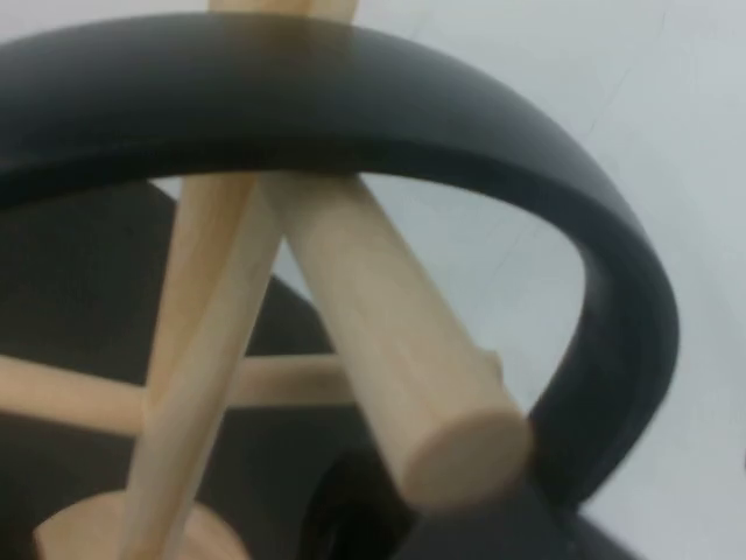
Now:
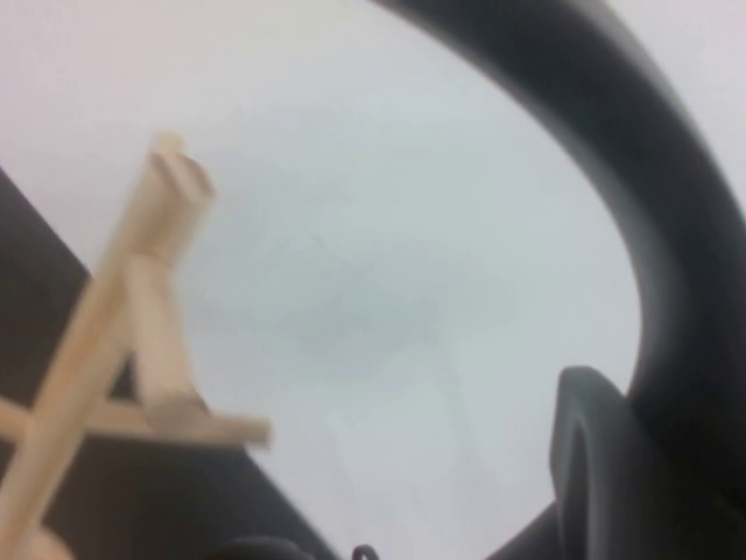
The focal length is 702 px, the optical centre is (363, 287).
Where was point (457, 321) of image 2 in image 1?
[620, 162]
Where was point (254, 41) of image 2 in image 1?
out of view
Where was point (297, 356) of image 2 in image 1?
[429, 250]
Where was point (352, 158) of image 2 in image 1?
out of view
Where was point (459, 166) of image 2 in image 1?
out of view
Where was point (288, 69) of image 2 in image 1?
out of view
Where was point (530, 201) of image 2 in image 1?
out of view
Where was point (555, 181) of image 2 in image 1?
out of view
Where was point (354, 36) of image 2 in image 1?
out of view
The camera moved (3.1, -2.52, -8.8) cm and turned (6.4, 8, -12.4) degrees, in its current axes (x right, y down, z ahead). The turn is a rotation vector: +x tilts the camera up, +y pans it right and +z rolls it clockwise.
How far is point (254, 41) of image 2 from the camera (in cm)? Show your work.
Match in image 1: out of view, so can't triangulate
Depth by eye: about 58.5 cm
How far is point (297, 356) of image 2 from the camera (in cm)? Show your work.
Match in image 1: (429, 250)
Lens distortion: small
Without the rotation = (429, 250) rotated by (-6.4, -8, 12.4) degrees = (329, 332)
Disparity in x = 329 - 297 = 32 px
Pixels from centre = 329 - 363 = -34 px
Depth = (focal length * move right - pixels from centre * move ahead) / disparity = (702 * 3.1 - (-34) * (-8.8)) / 32 = (2176.2 - 299.2) / 32 = 1877 / 32 = 58.7 cm
